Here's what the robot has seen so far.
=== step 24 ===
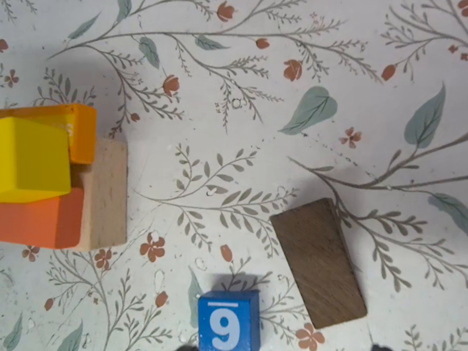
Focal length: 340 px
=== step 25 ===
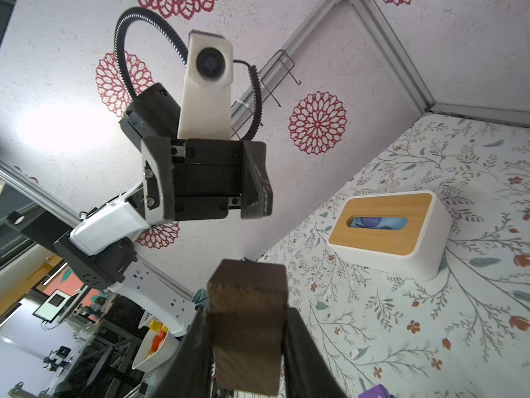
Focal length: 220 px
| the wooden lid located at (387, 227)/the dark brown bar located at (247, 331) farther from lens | wooden lid |
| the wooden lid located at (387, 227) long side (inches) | 6 |
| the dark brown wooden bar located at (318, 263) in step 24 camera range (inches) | 7 |
